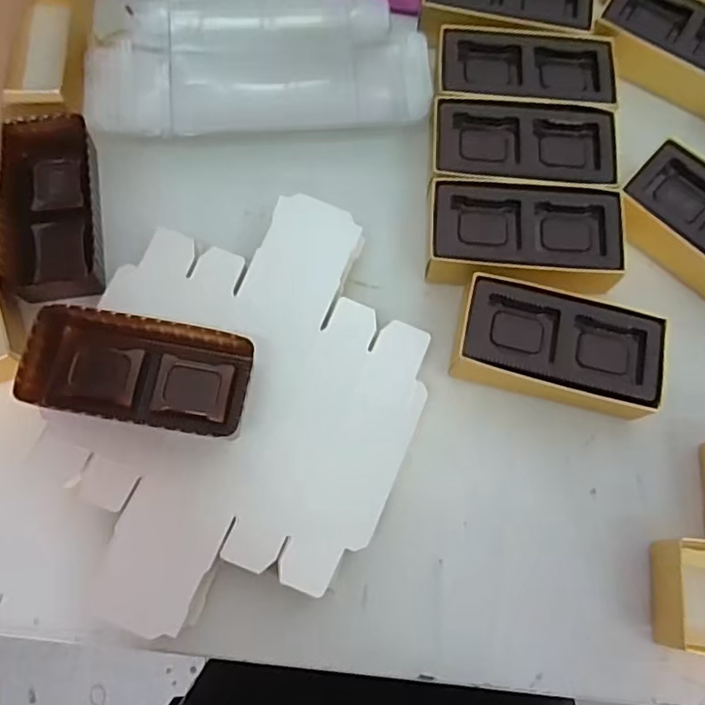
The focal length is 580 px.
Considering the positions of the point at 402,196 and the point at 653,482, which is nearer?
the point at 653,482

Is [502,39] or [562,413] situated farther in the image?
[502,39]

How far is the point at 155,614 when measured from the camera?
28.0 cm

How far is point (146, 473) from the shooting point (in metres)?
0.308

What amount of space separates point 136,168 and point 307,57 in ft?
0.429

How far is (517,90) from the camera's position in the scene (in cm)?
39.7

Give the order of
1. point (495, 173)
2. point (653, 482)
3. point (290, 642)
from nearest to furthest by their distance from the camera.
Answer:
1. point (290, 642)
2. point (653, 482)
3. point (495, 173)

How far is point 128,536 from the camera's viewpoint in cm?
29.5

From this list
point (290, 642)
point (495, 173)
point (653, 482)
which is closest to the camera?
point (290, 642)

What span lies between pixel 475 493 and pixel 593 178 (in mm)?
209

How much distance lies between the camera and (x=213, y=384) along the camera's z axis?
0.316 metres

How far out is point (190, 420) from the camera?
31.4 centimetres

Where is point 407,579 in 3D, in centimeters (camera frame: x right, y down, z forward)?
(3.0, 12.5, 31.1)

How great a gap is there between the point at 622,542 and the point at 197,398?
0.825ft

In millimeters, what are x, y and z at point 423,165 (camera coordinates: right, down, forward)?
(45, -116, 376)

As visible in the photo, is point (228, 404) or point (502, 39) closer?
point (228, 404)

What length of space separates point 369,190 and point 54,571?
28.8cm

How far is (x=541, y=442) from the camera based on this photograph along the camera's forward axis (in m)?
0.340

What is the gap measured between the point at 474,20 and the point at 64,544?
0.408 metres

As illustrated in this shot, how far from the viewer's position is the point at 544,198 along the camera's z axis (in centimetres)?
36.5

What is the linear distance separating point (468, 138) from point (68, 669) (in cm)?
100.6

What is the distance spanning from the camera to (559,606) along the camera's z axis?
0.311 meters

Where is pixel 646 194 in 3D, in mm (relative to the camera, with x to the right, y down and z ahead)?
(183, -97, 374)
